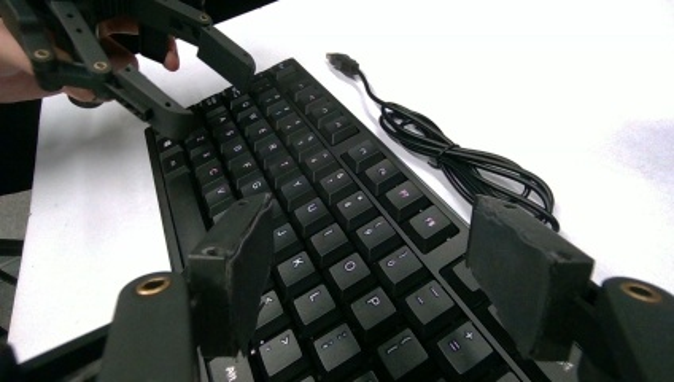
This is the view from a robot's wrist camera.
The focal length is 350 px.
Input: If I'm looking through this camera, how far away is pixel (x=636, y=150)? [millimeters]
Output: 182
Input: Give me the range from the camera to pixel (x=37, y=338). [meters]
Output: 0.175
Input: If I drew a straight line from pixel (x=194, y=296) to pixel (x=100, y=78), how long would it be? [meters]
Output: 0.169
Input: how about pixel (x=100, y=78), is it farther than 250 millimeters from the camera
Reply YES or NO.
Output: NO.
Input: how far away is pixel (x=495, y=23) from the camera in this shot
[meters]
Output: 0.292
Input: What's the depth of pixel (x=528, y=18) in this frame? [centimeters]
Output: 28.6
